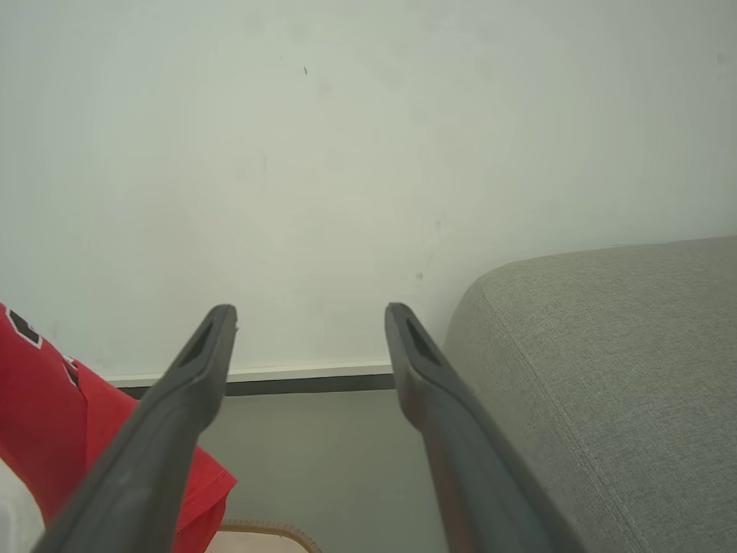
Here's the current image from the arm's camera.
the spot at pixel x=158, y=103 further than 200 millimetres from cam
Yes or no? Yes
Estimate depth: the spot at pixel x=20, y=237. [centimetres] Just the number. 63.2
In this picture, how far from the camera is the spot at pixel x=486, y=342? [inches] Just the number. 16.8
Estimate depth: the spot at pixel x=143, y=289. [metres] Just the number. 0.680
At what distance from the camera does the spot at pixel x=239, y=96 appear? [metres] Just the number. 0.552
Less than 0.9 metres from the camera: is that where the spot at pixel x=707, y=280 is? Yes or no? Yes
